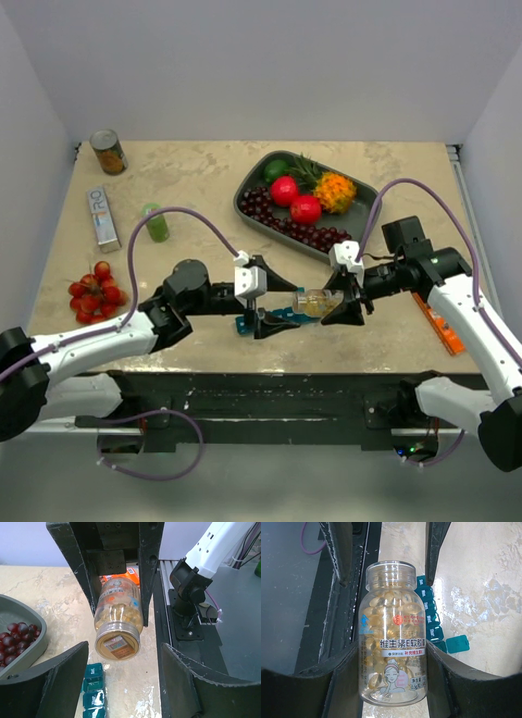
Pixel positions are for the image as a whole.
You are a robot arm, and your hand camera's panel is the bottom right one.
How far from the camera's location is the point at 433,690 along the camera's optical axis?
0.332 feet

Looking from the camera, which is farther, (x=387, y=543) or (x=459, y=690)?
(x=387, y=543)

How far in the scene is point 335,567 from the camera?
0.420 feet

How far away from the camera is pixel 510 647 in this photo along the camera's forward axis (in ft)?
1.02

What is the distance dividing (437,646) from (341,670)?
25.5cm

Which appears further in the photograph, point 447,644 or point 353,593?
point 353,593

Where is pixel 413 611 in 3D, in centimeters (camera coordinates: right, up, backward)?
(1.2, 0.7, -10.6)

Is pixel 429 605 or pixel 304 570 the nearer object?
pixel 429 605

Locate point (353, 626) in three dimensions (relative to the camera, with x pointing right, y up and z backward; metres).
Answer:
(-0.091, -0.009, -0.354)

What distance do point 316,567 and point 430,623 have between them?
0.31 metres

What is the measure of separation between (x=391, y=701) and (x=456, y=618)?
0.925ft

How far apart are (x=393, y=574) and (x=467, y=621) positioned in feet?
0.90

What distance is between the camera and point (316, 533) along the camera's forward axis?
0.43 metres

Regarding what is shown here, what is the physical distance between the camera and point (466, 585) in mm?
356

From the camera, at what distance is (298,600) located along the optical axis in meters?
0.38

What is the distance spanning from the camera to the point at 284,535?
0.44 metres

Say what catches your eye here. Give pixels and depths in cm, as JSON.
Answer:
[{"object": "bottle", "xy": [391, 624], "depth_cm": 10.1}]

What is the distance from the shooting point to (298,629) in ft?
1.17
